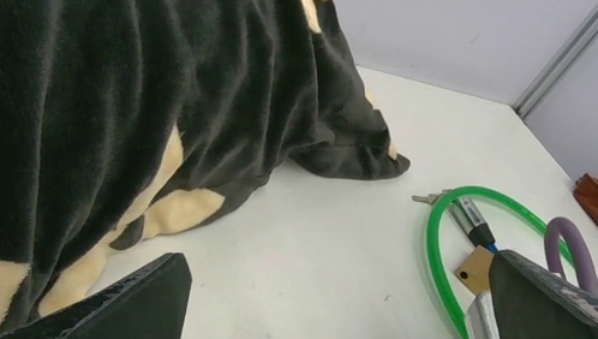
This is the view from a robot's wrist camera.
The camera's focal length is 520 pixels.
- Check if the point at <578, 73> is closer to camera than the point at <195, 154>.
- no
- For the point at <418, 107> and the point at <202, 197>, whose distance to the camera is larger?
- the point at <418, 107>
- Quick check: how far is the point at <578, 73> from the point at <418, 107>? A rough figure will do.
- 388 mm
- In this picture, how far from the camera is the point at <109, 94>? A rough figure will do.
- 255 mm
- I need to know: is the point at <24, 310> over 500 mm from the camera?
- no
